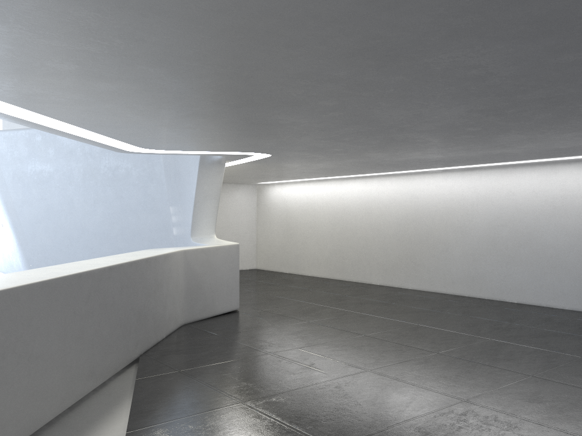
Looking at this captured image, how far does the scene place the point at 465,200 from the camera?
16.2 m

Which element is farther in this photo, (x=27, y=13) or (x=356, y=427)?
(x=356, y=427)

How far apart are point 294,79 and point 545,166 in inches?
432

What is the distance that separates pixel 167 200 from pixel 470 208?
9.50 metres

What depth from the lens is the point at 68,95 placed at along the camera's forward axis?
6.06 m

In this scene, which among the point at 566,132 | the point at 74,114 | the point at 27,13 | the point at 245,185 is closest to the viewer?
the point at 27,13

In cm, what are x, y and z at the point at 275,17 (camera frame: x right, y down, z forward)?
(-11, -147, 391)

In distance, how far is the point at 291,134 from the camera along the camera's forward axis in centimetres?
965

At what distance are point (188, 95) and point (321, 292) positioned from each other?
1154 cm

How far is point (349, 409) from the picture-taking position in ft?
21.8

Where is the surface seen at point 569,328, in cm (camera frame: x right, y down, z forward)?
(601, 239, 1154)

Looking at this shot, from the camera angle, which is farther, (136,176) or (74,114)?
(136,176)

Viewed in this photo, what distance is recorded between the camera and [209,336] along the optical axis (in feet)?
35.0

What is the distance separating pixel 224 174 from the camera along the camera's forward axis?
61.7 ft

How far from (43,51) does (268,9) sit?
207 cm

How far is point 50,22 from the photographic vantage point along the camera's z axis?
12.7 ft

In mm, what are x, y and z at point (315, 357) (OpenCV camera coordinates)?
(420, 2386, 9073)

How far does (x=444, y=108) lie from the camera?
7449 millimetres

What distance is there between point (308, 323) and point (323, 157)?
13.3 feet

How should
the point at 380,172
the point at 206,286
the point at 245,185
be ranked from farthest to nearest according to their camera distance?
the point at 245,185 → the point at 380,172 → the point at 206,286

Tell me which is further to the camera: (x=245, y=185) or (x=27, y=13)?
(x=245, y=185)

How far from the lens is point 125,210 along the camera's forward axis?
1811 cm

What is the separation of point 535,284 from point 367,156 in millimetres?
6025
